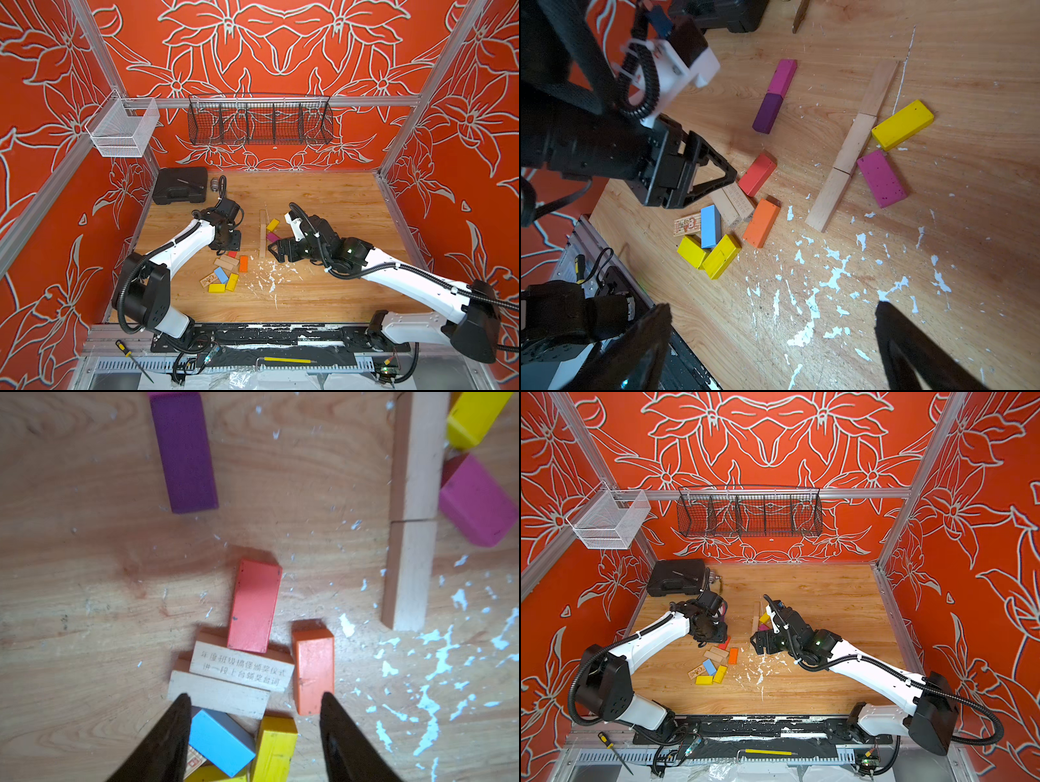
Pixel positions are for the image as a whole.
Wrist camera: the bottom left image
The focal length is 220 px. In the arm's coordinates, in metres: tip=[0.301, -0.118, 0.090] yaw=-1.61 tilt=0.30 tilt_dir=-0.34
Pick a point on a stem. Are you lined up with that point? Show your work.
Stem: at (415, 492)
Going straight down, the gripper lands at: (247, 639)
Gap right in the image ~ 0.113 m
Gap up in the image ~ 0.094 m
Image right, in the arm's axes = (cos(yaw), sin(yaw)) = (cos(-1.61), sin(-1.61)) = (-0.039, -0.999)
Image up, in the arm's axes = (-sin(yaw), cos(yaw)) = (0.999, -0.039)
Move = gap right * image right + gap up * image up = 0.113 * (-0.039, -0.999) + 0.094 * (0.999, -0.039) = (0.089, -0.117) m
New position = tip + move = (0.301, -0.118) + (0.089, -0.117) = (0.390, -0.235) m
Length of the move = sqrt(0.089**2 + (-0.117)**2) = 0.147 m
Lined up (within 0.02 m)? 0.147 >= 0.02, so no
